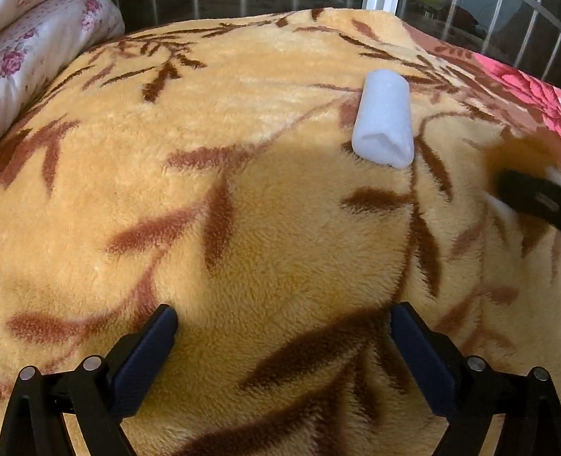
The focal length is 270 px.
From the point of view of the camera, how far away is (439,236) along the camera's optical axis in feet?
0.402

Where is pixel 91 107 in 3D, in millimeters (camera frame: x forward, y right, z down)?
(161, -151, -97)

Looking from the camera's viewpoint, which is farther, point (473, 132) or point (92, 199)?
point (473, 132)

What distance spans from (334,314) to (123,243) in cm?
9.8

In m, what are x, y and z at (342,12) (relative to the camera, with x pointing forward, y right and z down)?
(0.300, 0.088, -0.319)

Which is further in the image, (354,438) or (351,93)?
(351,93)

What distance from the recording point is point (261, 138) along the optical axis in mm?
147

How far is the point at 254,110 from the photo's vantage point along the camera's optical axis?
16.6 centimetres

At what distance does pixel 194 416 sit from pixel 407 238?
0.388 ft

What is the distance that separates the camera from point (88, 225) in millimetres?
115

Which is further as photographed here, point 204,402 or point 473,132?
point 473,132

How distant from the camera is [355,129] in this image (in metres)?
0.137

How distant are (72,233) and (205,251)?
8.0 centimetres

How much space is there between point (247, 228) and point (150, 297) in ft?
0.168

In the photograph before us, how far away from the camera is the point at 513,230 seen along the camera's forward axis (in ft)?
0.428

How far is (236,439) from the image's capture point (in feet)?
0.234

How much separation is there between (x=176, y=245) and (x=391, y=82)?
0.179 m

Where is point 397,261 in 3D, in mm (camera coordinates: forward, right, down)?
(113, 53, 15)

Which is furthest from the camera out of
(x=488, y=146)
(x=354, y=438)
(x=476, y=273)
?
(x=488, y=146)

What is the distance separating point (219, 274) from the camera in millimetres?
106

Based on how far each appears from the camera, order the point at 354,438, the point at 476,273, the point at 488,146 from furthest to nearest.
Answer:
the point at 488,146
the point at 476,273
the point at 354,438

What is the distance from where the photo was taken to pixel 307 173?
0.133 m

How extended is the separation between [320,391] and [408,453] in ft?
0.147
